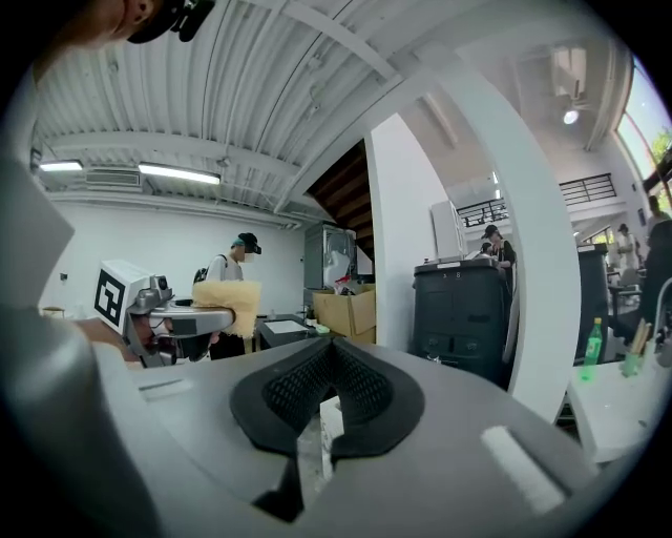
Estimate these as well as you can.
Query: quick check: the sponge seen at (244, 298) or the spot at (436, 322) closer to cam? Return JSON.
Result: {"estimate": "sponge seen at (244, 298)"}
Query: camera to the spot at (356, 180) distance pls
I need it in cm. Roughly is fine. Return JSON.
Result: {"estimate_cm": 208}
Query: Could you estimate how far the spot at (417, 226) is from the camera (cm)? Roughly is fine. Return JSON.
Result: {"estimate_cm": 151}
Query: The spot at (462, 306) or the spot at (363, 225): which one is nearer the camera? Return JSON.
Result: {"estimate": "spot at (462, 306)"}
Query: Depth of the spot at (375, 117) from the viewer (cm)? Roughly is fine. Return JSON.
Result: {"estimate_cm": 110}
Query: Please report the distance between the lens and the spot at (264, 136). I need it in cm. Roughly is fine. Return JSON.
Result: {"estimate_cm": 149}
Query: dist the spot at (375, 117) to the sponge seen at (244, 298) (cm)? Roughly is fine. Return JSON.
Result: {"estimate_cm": 171}
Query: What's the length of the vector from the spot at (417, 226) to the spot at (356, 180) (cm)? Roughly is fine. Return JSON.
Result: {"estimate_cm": 111}
